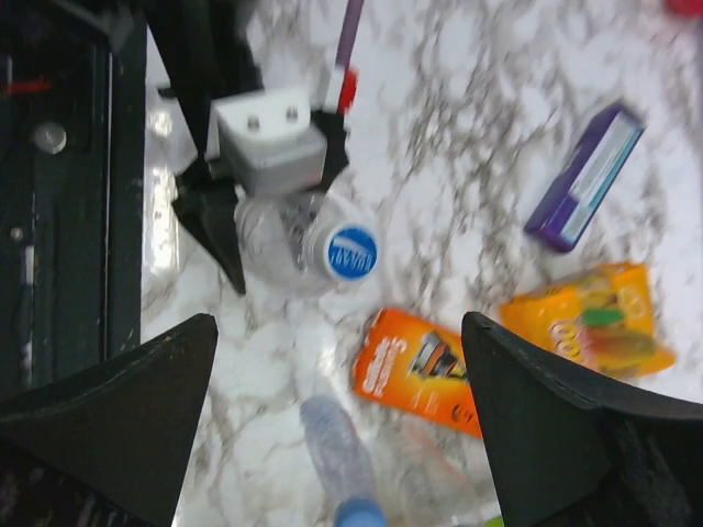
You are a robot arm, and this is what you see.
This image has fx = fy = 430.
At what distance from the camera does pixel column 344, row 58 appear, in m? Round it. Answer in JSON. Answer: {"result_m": 0.20}
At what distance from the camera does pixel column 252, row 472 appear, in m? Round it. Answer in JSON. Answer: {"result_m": 0.46}
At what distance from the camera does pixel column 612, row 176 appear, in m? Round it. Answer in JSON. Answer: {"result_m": 0.51}
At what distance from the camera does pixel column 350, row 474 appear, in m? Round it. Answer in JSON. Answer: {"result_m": 0.31}
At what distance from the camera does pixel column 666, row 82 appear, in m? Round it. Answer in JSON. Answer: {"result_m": 0.57}
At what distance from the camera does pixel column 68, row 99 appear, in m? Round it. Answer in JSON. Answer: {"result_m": 0.43}
